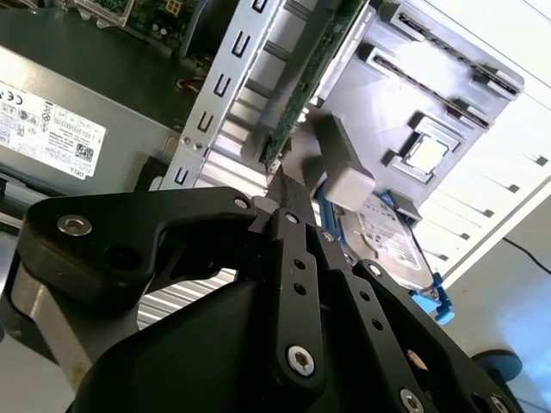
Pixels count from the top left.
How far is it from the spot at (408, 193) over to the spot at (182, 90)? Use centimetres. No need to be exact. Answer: about 27 centimetres
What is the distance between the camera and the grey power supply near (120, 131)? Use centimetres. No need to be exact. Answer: about 20 centimetres
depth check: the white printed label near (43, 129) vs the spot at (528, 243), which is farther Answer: the spot at (528, 243)
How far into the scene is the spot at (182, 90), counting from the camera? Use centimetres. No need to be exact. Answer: about 26 centimetres
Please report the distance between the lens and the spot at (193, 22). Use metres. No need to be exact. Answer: about 0.17 metres
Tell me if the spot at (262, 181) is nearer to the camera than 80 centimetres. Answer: yes
